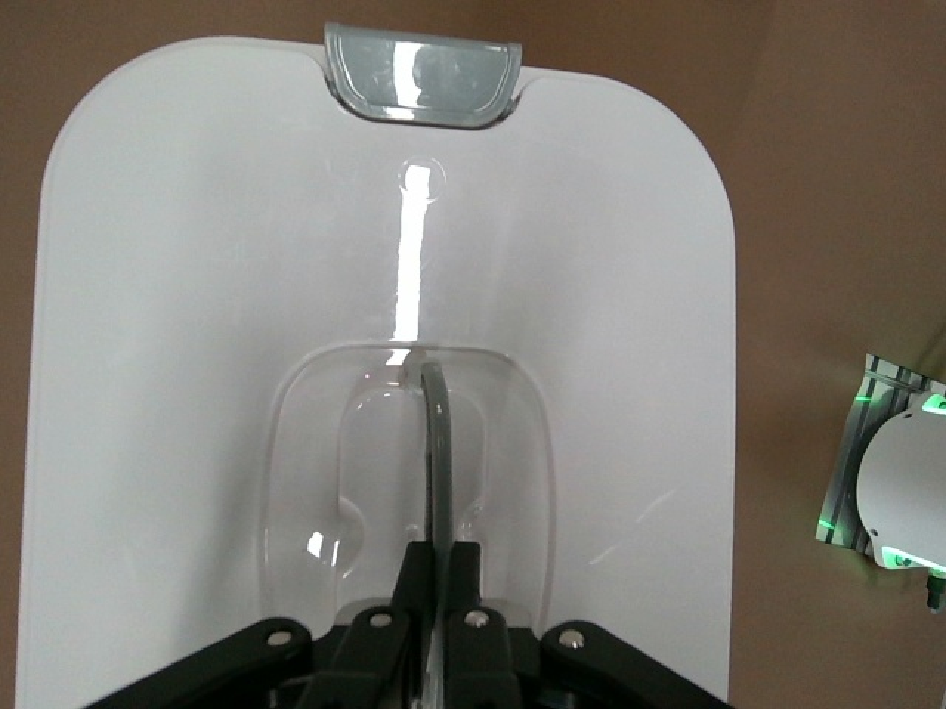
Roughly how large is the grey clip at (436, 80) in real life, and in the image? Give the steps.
Real span: about 5.9 cm
Endpoints: (329, 68), (513, 90)
Apparent span = sqrt((513 - 329)^2 + (90 - 68)^2) = 185 px
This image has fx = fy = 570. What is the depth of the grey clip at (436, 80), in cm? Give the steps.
Depth = focal length * real span / apparent span = 570 * 5.9 / 185 = 18.2 cm
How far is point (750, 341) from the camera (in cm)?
52.9
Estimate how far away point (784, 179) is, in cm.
51.6
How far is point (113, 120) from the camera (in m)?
0.16
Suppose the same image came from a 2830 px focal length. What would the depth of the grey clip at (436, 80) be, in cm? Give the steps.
Depth = focal length * real span / apparent span = 2830 * 5.9 / 185 = 90.3 cm
